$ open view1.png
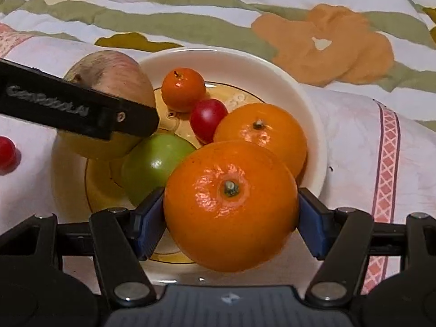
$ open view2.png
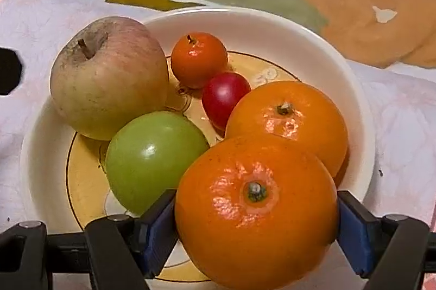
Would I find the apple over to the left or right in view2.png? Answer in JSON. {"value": "left"}
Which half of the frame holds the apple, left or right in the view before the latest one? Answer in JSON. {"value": "left"}
